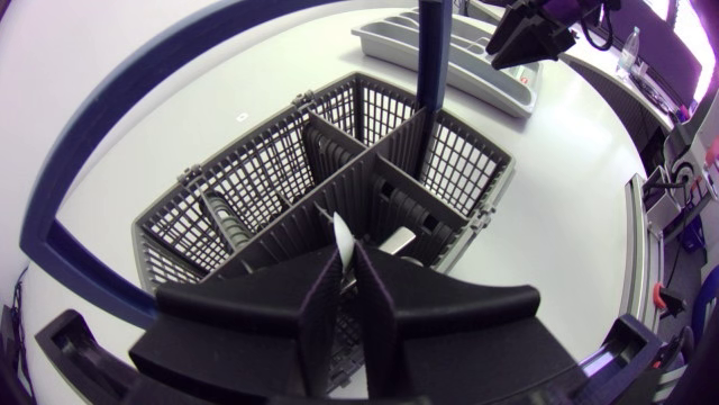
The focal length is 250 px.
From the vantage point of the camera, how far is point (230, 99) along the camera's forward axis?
1.341ft

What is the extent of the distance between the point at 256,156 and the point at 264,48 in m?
0.493

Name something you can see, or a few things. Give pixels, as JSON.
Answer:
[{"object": "grey mesh basket", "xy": [461, 163]}]

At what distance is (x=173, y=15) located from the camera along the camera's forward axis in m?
0.361

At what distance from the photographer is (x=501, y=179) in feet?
0.424

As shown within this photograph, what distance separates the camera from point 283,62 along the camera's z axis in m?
0.478

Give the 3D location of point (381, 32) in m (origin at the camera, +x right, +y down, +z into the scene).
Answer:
(0.069, -0.320, 0.469)

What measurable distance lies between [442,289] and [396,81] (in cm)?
40.9

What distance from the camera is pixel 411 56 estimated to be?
395 millimetres

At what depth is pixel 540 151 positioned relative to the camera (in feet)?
0.976

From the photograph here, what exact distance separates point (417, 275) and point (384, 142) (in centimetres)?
10.6

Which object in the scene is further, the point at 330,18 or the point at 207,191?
the point at 330,18

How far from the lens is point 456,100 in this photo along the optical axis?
36.8 centimetres

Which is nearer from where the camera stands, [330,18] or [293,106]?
[293,106]

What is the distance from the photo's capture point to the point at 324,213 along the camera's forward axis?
137mm

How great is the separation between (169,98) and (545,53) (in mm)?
692

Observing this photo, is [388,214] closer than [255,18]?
No

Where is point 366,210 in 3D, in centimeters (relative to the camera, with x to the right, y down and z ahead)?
(1.3, 2.0, 18.7)
